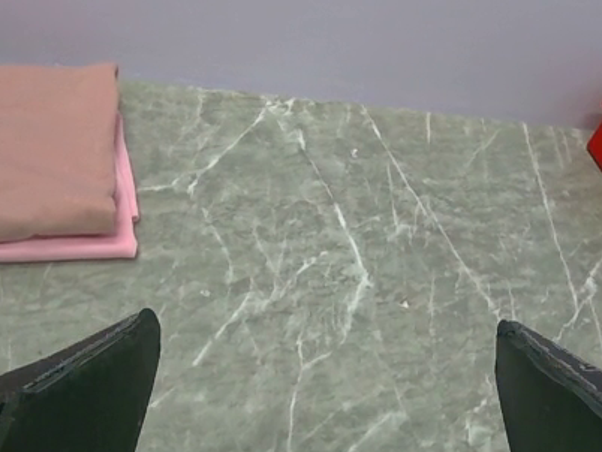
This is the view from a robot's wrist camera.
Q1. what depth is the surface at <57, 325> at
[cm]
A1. 43.5 centimeters

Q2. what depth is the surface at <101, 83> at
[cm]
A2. 55.0 centimeters

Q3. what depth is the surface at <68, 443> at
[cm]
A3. 10.5 centimeters

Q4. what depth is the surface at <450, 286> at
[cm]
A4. 55.4 centimeters

